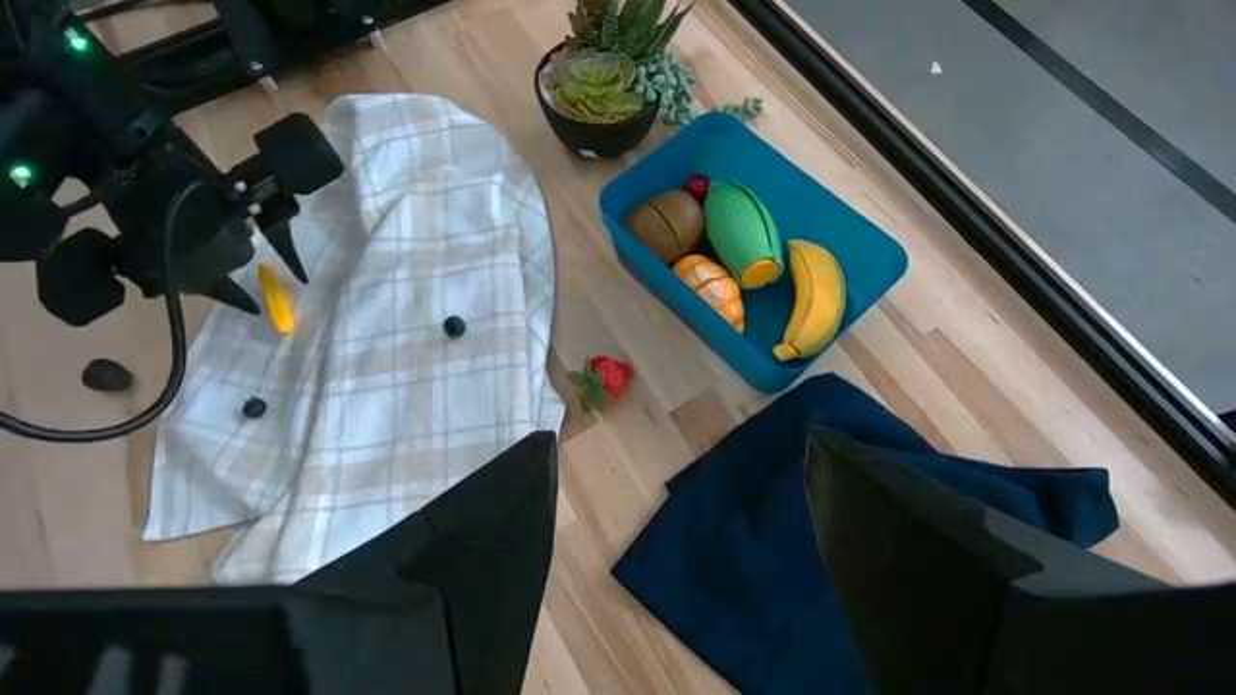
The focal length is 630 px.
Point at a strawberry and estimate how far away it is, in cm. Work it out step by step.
Position in the image: (603, 379)
Edge pixels: (575, 392), (630, 365)
Size in the image = √((630 - 575)² + (392 - 365)²) = 61 px
Real size ≈ 4.3 cm
Depth = focal length × real size / size in the image = 630 × 4.3 / 61 = 44.4 cm
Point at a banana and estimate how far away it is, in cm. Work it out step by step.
Position in the image: (814, 325)
Edge pixels: (794, 300), (843, 308)
Size in the image = √((843 - 794)² + (308 - 300)²) = 50 px
Real size ≈ 3.4 cm
Depth = focal length × real size / size in the image = 630 × 3.4 / 50 = 42.8 cm
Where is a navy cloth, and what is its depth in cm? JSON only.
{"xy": [719, 566], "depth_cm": 39.1}
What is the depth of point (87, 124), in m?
0.318
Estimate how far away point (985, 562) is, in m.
0.062
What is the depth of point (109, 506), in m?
0.421
